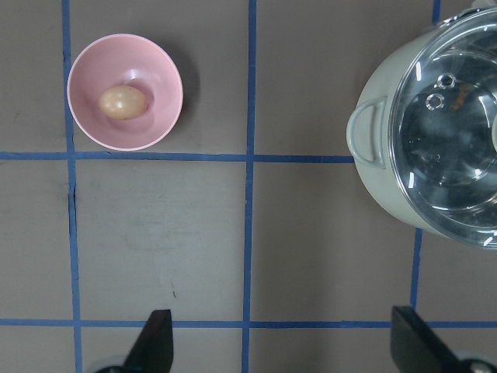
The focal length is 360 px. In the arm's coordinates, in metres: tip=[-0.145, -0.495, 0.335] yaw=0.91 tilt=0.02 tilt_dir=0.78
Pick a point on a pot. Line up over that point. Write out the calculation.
Pot: at (384, 186)
Spot straight below the gripper: (255, 203)
Offset right in the picture ≈ 0.139 m
Offset up in the picture ≈ 0.032 m
Picture right, in the arm's axes = (cos(yaw), sin(yaw)) = (cos(0.91), sin(0.91)) = (0.614, 0.790)
Picture up, in the arm's axes = (-sin(yaw), cos(yaw)) = (-0.790, 0.614)
Move = offset right · picture right + offset up · picture up = 0.139 · (0.614, 0.790) + 0.032 · (-0.790, 0.614) = (0.060, 0.129) m
Target = tip + move = (-0.145, -0.495) + (0.060, 0.129) = (-0.085, -0.366) m
Distance to move = √(0.060² + 0.129²) = 0.142 m
Already lined up (within 0.02 m)? 0.142 ≥ 0.02, so no
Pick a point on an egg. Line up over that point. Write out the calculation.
Egg: at (123, 101)
Spot straight below the gripper: (255, 203)
Offset right in the picture ≈ -0.162 m
Offset up in the picture ≈ 0.134 m
Picture right, in the arm's axes = (cos(yaw), sin(yaw)) = (cos(0.91), sin(0.91)) = (0.614, 0.790)
Picture up, in the arm's axes = (-sin(yaw), cos(yaw)) = (-0.790, 0.614)
Move = offset right · picture right + offset up · picture up = -0.162 · (0.614, 0.790) + 0.134 · (-0.790, 0.614) = (-0.205, -0.046) m
Target = tip + move = (-0.145, -0.495) + (-0.205, -0.046) = (-0.350, -0.541) m
Distance to move = √((-0.205)² + (-0.046)²) = 0.210 m
Already lined up (within 0.02 m)? 0.210 ≥ 0.02, so no
